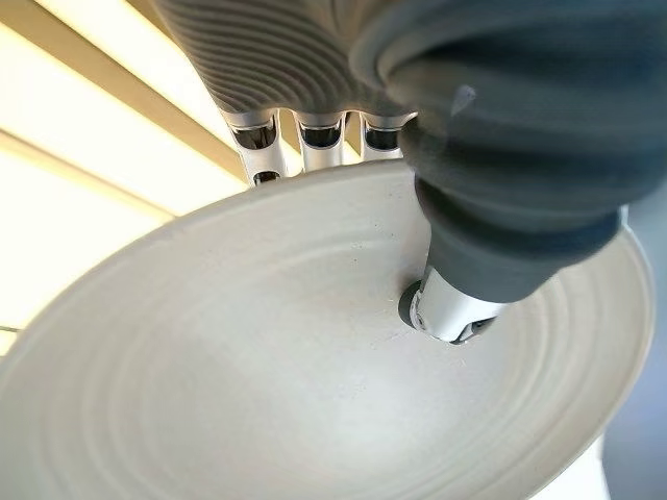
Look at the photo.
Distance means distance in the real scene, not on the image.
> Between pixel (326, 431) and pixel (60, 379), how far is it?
about 4.2 in
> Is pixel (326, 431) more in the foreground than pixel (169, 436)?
no
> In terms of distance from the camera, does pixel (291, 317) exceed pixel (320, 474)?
no
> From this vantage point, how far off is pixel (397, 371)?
about 5.8 in
